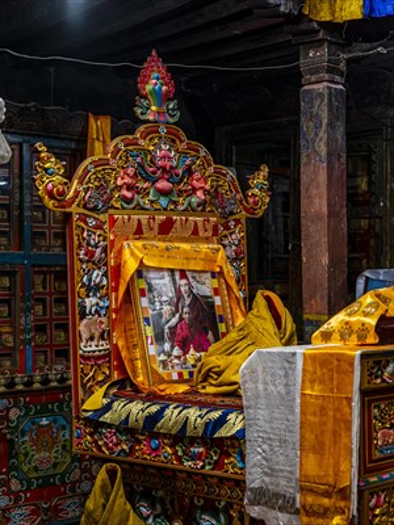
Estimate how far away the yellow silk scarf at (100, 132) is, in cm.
759.8
